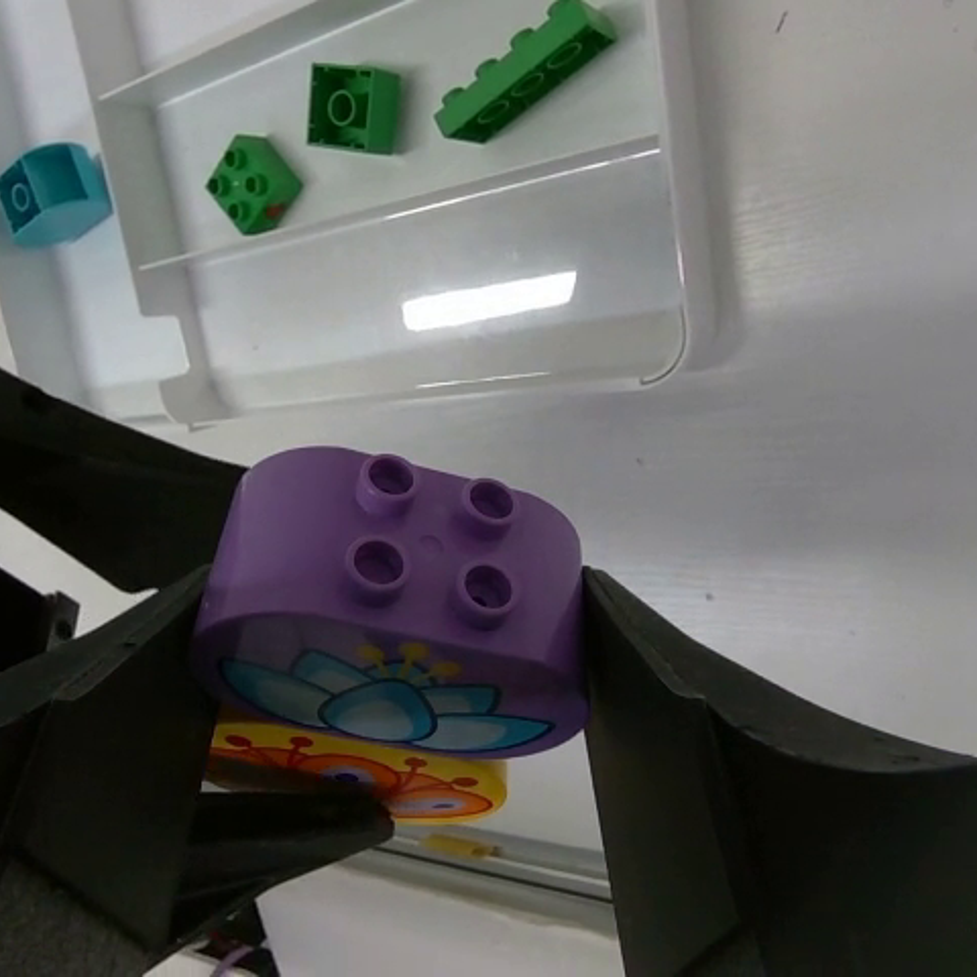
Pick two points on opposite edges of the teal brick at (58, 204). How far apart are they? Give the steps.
Physical size ≈ 5.4 cm
Opposite edges: (33, 147), (73, 238)
Apparent size = √((73 - 33)² + (238 - 147)²) = 99 px
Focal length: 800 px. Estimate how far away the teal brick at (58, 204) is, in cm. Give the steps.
Distance = focal length · physical size / apparent size = 800 · 5.4 / 99 = 43.6 cm
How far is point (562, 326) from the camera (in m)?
0.324
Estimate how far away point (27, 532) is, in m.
0.571
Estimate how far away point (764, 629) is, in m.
0.319
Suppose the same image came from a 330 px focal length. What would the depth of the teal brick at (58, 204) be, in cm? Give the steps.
Distance = focal length · physical size / apparent size = 330 · 5.4 / 99 = 18.0 cm
